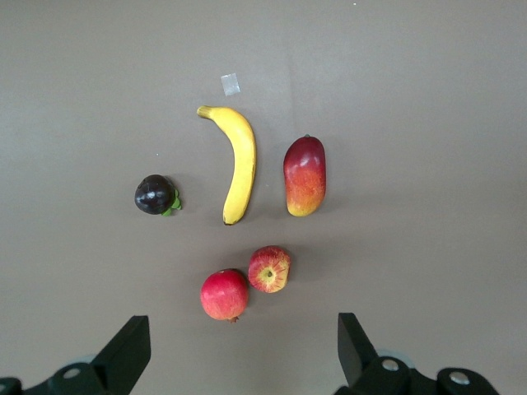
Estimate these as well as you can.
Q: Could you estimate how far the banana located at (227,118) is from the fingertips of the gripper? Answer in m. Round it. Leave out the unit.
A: 0.36
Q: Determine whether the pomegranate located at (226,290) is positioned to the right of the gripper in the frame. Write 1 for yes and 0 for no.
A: 0
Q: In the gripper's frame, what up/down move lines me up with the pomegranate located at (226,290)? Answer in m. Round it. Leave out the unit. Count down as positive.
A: +0.10
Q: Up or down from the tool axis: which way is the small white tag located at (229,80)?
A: up
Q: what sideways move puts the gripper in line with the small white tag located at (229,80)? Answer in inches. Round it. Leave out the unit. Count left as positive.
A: +2
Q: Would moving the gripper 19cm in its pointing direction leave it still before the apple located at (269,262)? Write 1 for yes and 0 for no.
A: 1
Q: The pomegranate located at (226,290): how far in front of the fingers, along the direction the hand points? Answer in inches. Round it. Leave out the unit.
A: 13
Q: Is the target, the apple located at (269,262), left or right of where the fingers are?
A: right
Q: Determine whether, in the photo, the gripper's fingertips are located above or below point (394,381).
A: above
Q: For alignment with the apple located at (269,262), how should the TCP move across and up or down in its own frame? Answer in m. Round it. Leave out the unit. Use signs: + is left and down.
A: -0.02, +0.06
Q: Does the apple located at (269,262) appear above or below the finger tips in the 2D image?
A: above
